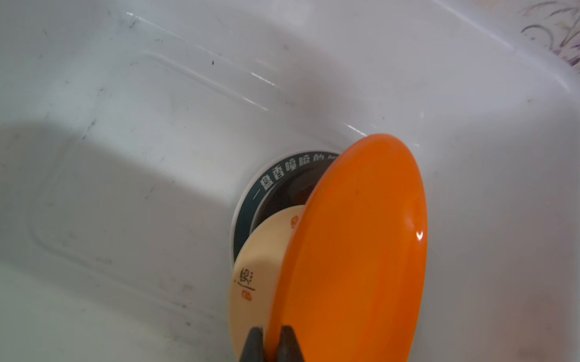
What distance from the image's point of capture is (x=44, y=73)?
219 mm

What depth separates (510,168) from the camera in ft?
0.747

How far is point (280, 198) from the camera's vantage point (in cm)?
24.5

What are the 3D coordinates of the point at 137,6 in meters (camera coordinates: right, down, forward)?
(-0.152, -0.162, 0.260)

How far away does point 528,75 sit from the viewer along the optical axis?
20.5cm

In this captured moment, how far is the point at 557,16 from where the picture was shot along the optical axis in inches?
8.82

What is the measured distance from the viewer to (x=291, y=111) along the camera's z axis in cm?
29.6

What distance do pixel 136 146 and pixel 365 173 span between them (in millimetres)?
219

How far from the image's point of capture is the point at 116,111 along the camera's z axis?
0.811ft

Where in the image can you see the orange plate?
(354, 276)

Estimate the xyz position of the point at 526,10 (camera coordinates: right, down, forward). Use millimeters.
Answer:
(183, -124, 225)

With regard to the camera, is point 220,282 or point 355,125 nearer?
point 220,282

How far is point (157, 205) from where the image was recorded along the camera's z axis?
0.238 meters

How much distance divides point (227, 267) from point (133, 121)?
0.159 m

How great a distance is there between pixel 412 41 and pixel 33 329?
0.361 m

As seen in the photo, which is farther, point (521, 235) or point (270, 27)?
point (270, 27)

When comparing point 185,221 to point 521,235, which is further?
point 185,221

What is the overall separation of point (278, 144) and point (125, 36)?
0.186 meters
